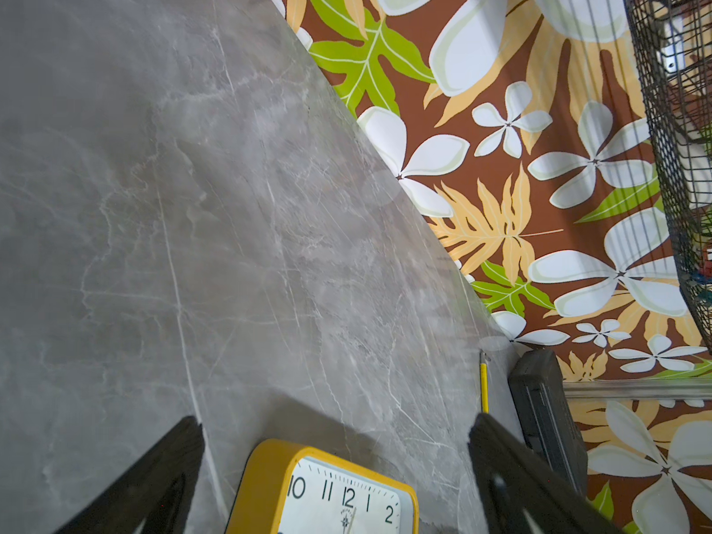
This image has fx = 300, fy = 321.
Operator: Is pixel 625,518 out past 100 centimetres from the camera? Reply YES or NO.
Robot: NO
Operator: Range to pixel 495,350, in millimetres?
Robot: Around 616 millimetres.
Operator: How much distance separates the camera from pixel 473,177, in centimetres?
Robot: 49.6 centimetres, roughly.
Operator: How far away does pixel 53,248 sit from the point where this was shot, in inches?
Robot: 5.7 inches.
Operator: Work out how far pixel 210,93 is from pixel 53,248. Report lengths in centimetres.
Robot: They're about 16.7 centimetres apart.
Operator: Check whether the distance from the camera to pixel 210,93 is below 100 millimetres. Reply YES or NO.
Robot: NO
